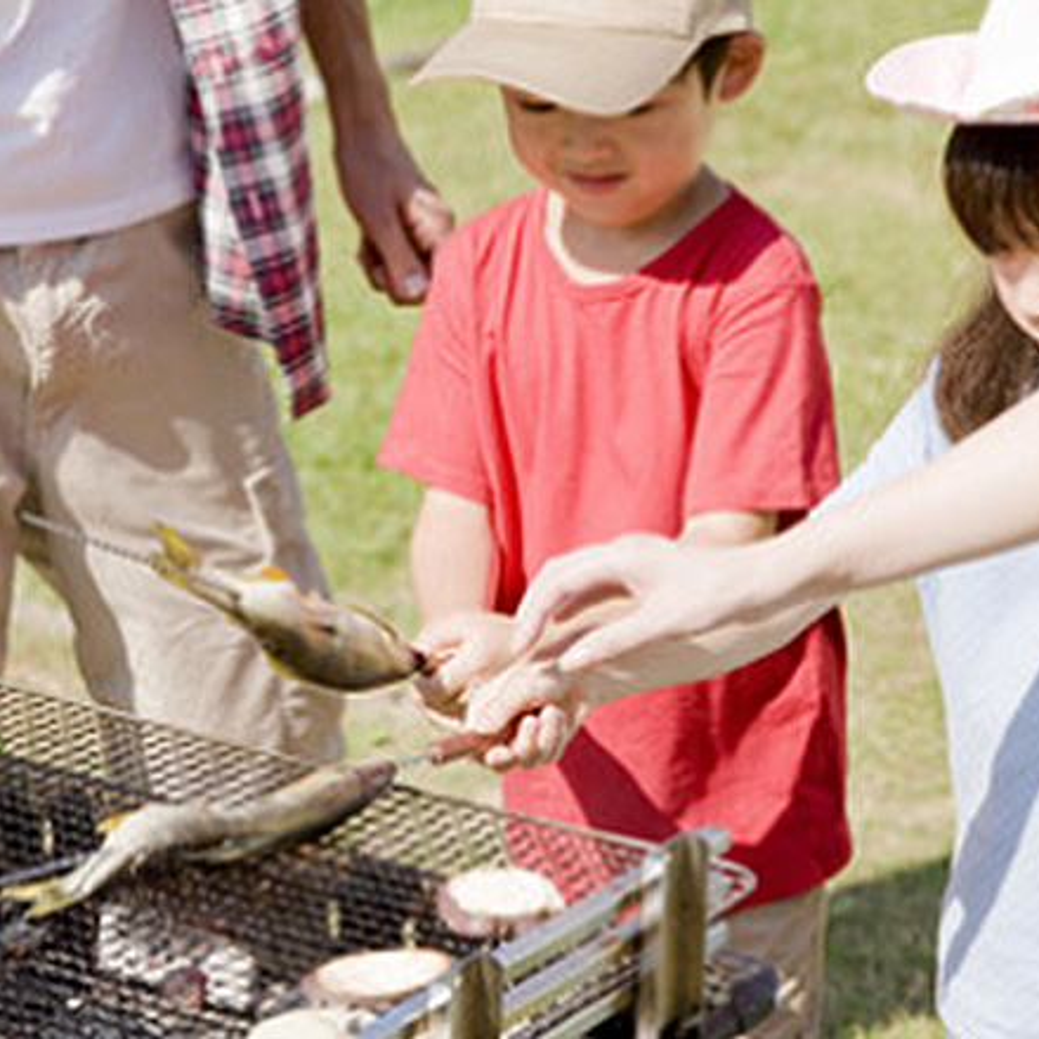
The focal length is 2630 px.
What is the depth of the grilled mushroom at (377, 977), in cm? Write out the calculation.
Endpoints: (303, 983), (448, 970)
Actual size ≈ 16.7 cm
Size in the image = √((448 − 303)² + (983 − 970)²) = 146 px
Depth = focal length × actual size ÷ size in the image = 2630 × 16.7 ÷ 146 = 300.8 cm
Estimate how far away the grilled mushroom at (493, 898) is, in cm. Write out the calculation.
Endpoints: (438, 915), (557, 886)
Actual size ≈ 14.7 cm
Size in the image = √((557 − 438)² + (915 − 886)²) = 122 px
Depth = focal length × actual size ÷ size in the image = 2630 × 14.7 ÷ 122 = 316.9 cm
